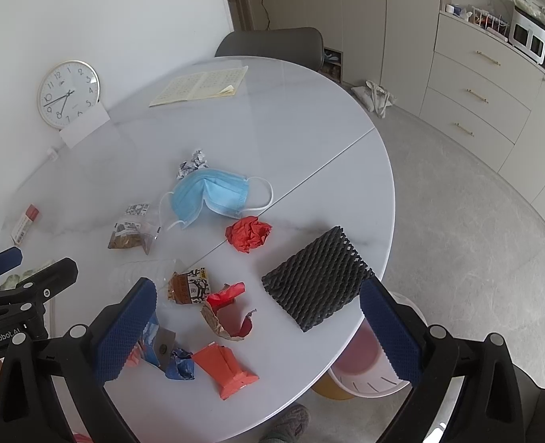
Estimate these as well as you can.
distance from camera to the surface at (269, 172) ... 457 mm
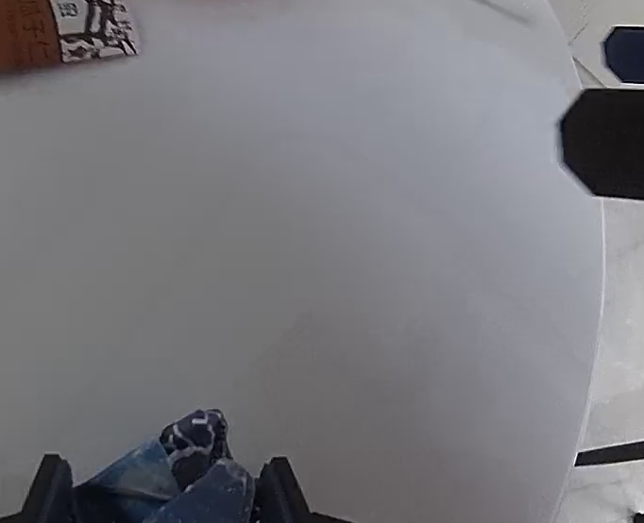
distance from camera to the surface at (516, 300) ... 214 mm
